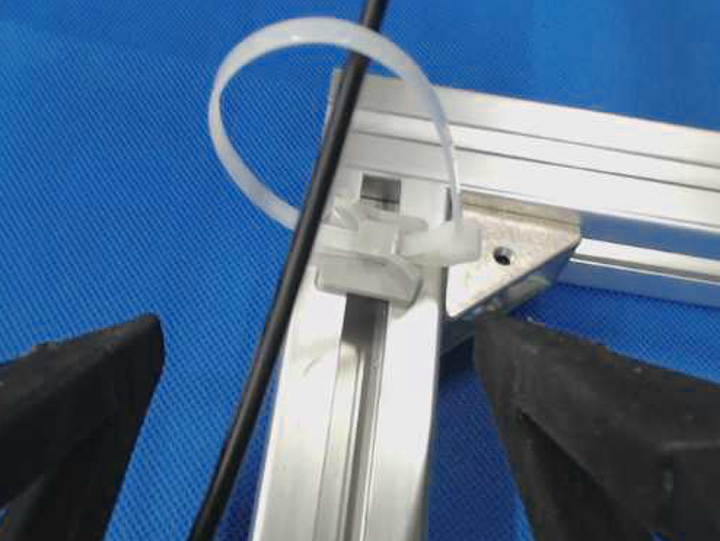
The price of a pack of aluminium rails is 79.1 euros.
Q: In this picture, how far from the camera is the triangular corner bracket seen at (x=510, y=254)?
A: Looks like 19.9 centimeters.
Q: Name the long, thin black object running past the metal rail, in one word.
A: cable
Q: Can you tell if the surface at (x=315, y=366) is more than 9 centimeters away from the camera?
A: Yes
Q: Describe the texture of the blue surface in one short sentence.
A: It has a fine, woven-looking texture of tiny repeated dots.
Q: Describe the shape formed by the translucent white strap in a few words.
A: a rounded loop
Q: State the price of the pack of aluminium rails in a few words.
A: 79.1 euros
